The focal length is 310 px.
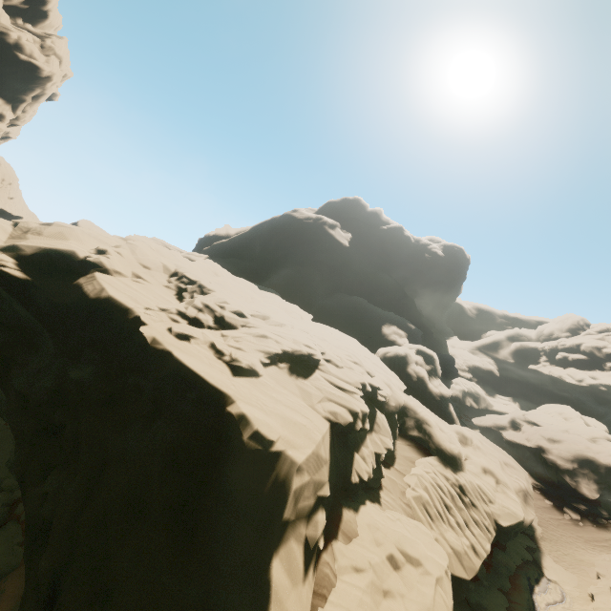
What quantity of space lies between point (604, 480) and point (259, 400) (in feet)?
126

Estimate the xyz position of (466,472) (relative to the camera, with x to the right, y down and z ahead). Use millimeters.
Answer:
(11272, 11673, 21406)

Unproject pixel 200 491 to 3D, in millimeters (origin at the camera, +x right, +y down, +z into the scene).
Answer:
(-3291, 5845, 9617)

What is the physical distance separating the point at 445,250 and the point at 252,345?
190 ft

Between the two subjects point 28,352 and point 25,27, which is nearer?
point 28,352

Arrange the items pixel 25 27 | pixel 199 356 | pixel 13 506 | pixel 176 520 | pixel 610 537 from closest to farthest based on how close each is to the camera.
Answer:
pixel 176 520, pixel 199 356, pixel 13 506, pixel 610 537, pixel 25 27

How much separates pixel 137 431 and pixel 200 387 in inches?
105

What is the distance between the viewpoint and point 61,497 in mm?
10047

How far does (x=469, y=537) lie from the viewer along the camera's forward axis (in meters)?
17.2

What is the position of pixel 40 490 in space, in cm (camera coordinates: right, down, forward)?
(-957, 668, 1104)

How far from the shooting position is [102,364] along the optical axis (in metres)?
13.2

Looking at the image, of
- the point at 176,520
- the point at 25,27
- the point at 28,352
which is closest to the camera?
the point at 176,520

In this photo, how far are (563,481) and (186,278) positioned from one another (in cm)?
3971

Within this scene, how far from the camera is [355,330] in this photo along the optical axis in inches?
1660

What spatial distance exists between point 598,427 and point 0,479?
5968 centimetres

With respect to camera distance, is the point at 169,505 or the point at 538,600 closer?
the point at 169,505

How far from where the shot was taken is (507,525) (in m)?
19.1

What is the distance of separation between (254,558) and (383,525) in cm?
721

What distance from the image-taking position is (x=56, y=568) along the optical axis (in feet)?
28.1

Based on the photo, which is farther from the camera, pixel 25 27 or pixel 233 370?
pixel 25 27

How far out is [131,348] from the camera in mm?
13234

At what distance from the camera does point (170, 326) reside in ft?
48.2

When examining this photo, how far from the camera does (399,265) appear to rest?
2361 inches
